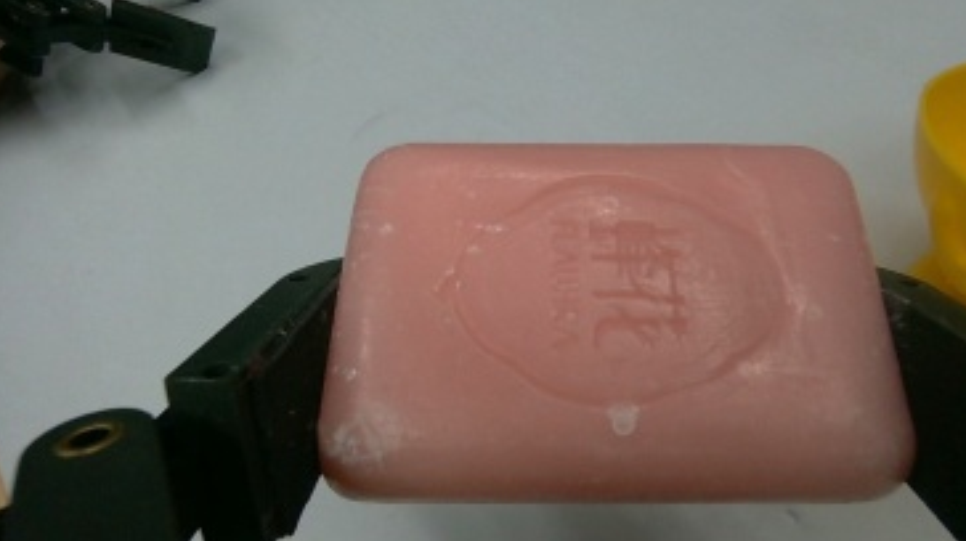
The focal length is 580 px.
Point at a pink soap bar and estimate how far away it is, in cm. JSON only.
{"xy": [611, 343], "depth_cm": 7.4}
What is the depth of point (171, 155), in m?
0.250
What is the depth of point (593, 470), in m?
0.069
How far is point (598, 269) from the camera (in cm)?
7.9
